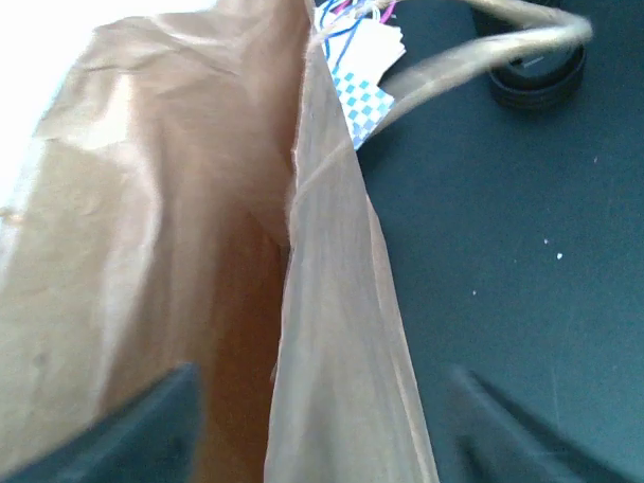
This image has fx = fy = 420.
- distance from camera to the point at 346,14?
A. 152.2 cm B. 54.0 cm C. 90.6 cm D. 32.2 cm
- B.
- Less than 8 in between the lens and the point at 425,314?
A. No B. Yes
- A.
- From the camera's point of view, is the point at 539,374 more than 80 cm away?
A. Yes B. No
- B.
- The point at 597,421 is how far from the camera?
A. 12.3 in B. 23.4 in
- A.
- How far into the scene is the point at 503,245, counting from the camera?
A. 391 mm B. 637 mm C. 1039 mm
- A.
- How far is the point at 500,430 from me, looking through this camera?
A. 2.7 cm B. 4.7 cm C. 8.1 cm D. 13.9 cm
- C.
